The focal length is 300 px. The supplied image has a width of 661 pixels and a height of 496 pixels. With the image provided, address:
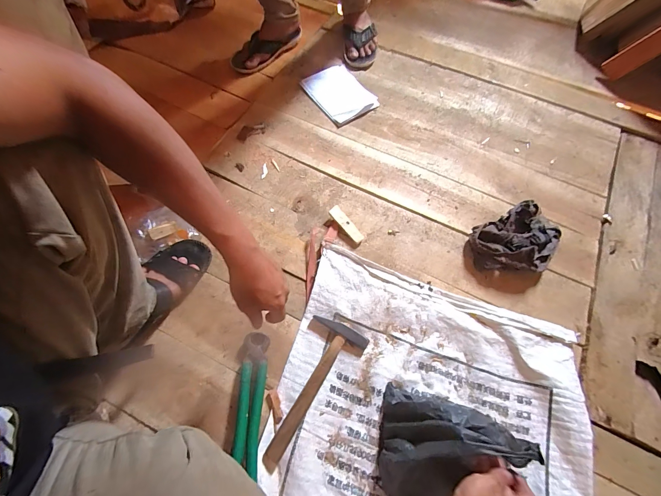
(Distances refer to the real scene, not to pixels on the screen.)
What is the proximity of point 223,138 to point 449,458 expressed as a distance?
818 mm

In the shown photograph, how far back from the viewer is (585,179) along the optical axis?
2.532 ft

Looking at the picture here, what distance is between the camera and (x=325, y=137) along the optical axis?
79.8 centimetres

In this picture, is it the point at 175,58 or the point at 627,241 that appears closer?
the point at 627,241

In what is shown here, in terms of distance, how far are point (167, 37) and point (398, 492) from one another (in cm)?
128.9

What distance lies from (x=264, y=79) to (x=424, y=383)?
89.0 cm

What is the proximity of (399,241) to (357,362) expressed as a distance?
0.284 m

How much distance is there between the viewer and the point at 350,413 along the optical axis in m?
0.547

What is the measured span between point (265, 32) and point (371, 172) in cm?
53.4

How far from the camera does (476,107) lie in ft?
2.831

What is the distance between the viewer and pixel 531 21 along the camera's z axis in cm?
102.4

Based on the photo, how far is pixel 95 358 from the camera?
0.396m

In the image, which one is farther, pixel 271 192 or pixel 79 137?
pixel 271 192

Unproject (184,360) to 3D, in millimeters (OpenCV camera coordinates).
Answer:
(-274, 211, 561)

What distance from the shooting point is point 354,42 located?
0.915 m

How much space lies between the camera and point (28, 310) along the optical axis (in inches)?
11.50

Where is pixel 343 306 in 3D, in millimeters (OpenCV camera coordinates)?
(26, 120, 615)

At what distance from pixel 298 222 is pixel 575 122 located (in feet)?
2.743

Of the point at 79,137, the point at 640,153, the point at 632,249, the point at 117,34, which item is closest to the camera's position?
the point at 79,137

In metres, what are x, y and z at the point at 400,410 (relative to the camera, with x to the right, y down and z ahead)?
(0.120, 0.278, 0.512)

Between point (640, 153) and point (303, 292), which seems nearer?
point (303, 292)

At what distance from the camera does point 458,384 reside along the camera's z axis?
578mm

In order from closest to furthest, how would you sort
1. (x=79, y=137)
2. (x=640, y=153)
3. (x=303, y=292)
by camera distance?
1. (x=79, y=137)
2. (x=303, y=292)
3. (x=640, y=153)
